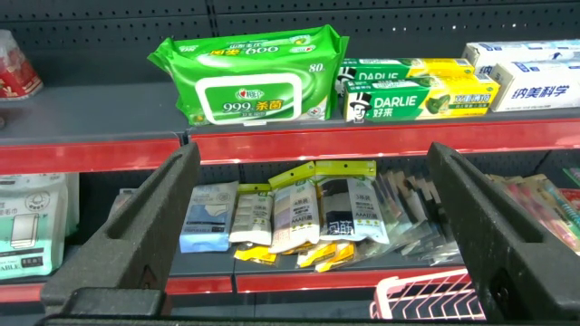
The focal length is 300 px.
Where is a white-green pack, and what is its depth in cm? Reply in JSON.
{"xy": [33, 193], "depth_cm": 71.5}
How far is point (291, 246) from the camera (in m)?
0.70
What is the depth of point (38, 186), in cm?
72.6
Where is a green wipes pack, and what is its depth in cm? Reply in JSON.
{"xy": [256, 78], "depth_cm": 32.0}
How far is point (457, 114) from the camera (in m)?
0.41
